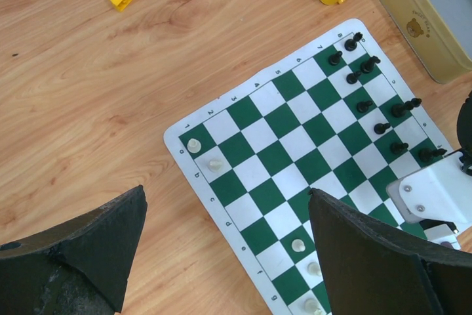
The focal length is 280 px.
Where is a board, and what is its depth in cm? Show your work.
Position in the image: (289, 136)
Endpoints: (224, 236), (422, 109)
Size in pixels = √((422 - 224)² + (236 - 109)²) = 235 px
Actual size ≈ 33.3 cm
Distance = focal length × actual size / size in pixels = 280 × 33.3 / 235 = 39.7 cm
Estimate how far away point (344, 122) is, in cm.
39.3
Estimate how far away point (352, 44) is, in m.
0.401
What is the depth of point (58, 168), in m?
0.365
